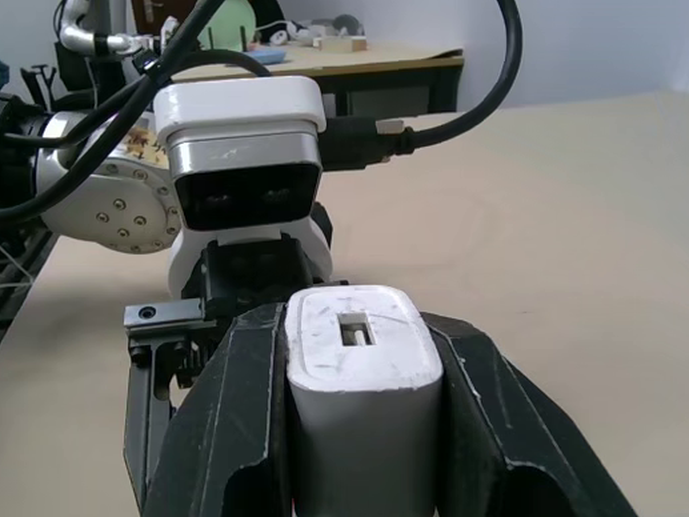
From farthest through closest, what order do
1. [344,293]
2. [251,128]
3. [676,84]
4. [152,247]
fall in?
[676,84], [152,247], [251,128], [344,293]

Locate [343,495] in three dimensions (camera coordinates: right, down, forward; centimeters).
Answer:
(0.0, 3.3, 7.2)

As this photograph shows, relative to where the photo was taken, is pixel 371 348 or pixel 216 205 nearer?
pixel 371 348

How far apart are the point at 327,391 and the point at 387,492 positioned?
0.020 meters

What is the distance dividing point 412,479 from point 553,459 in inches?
0.83

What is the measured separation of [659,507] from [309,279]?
12.8cm

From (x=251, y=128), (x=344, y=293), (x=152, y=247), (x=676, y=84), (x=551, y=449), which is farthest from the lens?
(x=676, y=84)

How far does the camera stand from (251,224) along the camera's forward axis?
0.180m

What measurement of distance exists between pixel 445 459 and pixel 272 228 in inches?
5.02

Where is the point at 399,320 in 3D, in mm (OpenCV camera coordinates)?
(8, 9, 79)

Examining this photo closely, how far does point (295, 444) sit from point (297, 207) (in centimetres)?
11.1

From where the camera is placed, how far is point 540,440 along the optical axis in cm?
6.2

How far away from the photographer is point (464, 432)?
0.219 ft

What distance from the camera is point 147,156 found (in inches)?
9.29

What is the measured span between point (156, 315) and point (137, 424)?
3.6 cm

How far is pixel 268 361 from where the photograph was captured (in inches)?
2.73

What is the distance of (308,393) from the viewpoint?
0.219 feet

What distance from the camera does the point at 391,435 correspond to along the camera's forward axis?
0.228ft

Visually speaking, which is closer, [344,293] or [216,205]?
[344,293]

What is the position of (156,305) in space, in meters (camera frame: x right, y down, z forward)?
(-0.059, 0.015, 0.162)

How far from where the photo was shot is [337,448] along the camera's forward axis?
0.070m

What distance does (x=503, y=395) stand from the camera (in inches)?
2.65

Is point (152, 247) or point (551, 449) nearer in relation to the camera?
point (551, 449)
